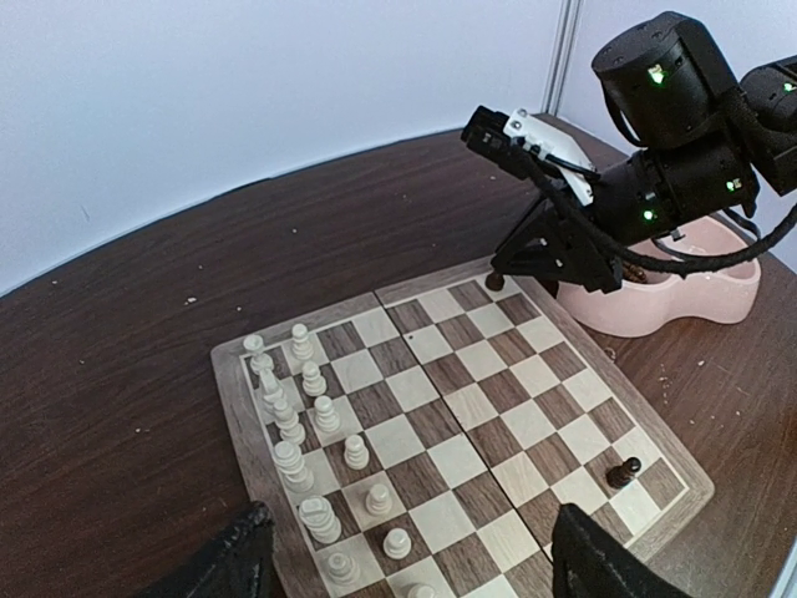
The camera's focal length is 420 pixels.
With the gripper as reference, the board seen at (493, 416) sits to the right.
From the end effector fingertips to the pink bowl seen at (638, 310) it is 33.5 centimeters.
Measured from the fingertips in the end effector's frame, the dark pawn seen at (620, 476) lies 13.5 centimeters to the right, 10.8 centimeters down and 10.8 centimeters forward.
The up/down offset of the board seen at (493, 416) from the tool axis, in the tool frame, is 9.3 centimeters down.
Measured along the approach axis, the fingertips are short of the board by 16.0 centimeters.
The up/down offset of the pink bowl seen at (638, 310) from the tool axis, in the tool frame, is 5.6 centimeters down.
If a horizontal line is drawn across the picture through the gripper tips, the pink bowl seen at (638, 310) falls above it.
